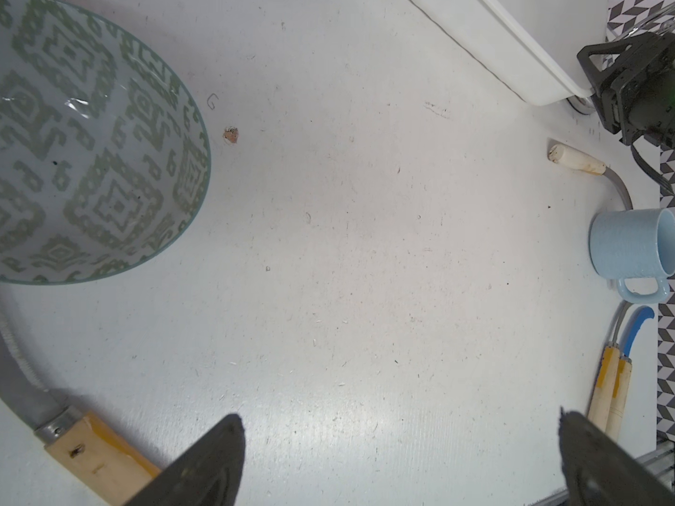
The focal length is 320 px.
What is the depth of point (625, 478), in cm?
6.3
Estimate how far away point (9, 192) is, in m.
0.158
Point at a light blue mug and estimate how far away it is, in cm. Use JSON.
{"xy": [633, 242], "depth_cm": 44.5}
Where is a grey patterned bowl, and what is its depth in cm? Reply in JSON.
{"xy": [41, 134], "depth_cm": 16.7}
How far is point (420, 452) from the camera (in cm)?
30.8
